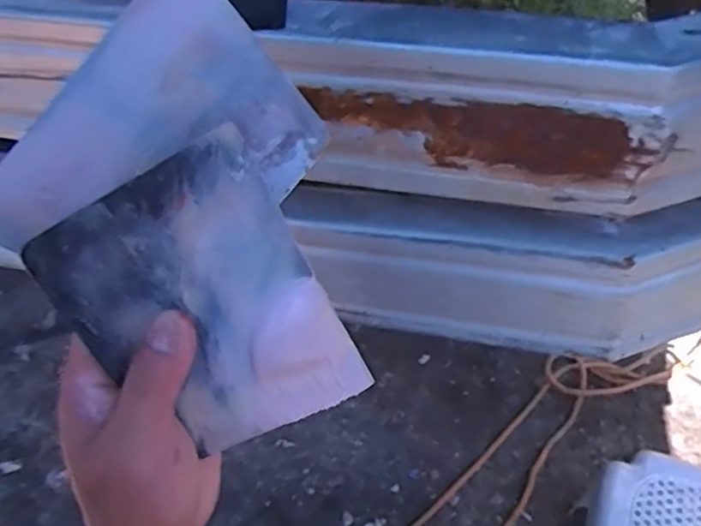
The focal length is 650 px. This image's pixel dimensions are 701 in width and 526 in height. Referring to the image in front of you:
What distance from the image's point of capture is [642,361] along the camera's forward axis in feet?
4.389

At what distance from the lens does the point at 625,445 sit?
121.1cm

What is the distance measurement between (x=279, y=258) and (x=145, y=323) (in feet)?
0.204

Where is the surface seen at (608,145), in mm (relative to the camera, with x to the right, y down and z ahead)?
(140, -64, 355)

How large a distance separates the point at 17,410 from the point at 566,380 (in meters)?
1.056

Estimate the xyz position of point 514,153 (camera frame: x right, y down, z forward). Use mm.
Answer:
(94, -63, 374)

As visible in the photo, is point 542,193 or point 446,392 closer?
point 542,193

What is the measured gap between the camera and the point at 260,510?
3.559 ft

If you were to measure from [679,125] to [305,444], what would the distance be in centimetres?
95.1

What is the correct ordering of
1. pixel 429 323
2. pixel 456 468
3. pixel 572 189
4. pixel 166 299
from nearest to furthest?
pixel 166 299, pixel 572 189, pixel 429 323, pixel 456 468

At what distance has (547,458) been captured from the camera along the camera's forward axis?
1.178 metres

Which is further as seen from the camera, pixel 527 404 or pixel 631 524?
pixel 527 404

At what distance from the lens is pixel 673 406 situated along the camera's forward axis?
4.220 ft

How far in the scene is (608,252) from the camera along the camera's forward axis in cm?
39.9

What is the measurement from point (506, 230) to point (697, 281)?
0.432 feet

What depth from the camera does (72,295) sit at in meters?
0.266

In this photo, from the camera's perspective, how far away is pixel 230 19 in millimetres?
276

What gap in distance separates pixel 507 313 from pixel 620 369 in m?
0.986

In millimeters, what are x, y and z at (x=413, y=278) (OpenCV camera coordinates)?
(45, 11, 467)

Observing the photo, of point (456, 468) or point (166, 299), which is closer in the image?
point (166, 299)

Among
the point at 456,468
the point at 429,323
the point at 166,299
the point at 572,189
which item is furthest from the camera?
the point at 456,468

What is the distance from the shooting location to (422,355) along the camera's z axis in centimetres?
133.7

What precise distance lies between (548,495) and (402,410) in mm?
292
